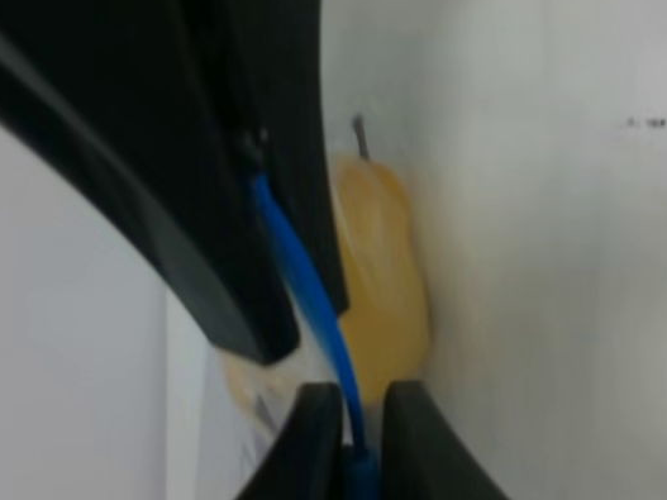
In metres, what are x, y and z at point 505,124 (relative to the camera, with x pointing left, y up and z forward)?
(-0.058, 0.042, 0.258)

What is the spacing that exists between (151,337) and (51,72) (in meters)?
0.529

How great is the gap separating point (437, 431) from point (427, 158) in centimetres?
20.0

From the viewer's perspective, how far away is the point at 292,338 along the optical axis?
0.422 ft

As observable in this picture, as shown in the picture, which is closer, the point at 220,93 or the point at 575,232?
the point at 220,93

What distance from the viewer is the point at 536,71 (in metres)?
0.246

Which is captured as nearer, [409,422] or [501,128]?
[409,422]

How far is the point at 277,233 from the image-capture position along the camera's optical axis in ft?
0.384

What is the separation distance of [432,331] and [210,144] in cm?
20.4

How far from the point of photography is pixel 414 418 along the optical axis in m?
0.105

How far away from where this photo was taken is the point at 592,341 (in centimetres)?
23.3

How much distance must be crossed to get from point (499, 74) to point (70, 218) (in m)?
0.381

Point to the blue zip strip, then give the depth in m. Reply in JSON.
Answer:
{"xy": [305, 286], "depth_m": 0.122}

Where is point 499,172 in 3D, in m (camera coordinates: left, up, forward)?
(-0.057, 0.026, 0.262)

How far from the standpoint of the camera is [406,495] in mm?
95

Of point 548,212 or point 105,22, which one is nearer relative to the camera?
point 105,22

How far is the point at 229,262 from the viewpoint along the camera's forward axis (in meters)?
0.113

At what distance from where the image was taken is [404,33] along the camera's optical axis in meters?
0.299
